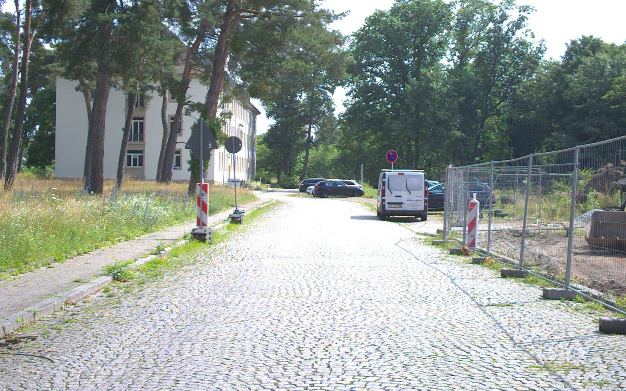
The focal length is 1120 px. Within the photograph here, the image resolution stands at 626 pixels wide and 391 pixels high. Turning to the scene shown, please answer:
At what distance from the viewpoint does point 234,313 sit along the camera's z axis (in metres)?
12.4

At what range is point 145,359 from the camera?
9.22 metres

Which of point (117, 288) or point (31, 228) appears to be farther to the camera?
point (31, 228)

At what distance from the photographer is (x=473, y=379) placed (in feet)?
27.7

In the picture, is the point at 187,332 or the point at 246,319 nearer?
the point at 187,332

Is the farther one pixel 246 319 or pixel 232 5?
pixel 232 5

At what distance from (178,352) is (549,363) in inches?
123

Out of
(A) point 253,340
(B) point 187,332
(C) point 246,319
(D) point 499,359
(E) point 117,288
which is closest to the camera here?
(D) point 499,359

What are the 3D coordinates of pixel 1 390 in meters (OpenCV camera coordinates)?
(-2.19, 1.40, 7.91)

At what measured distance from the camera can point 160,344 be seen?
10.1 metres

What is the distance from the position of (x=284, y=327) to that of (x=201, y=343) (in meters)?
1.43

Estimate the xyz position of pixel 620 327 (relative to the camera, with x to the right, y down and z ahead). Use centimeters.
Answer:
(301, 132, 1087)

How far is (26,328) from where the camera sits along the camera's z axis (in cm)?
1145

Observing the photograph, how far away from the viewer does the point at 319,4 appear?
59.4m

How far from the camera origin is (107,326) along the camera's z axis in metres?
11.4

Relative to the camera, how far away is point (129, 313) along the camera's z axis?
41.4 feet

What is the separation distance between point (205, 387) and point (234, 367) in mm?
870

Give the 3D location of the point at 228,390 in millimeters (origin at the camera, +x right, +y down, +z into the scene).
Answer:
(-579, 1396, 7879)

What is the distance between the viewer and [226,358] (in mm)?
9238

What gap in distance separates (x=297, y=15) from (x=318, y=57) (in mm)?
3718

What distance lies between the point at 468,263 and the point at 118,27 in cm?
3043

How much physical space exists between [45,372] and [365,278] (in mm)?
8600

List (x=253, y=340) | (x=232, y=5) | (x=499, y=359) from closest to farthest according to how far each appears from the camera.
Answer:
(x=499, y=359) → (x=253, y=340) → (x=232, y=5)
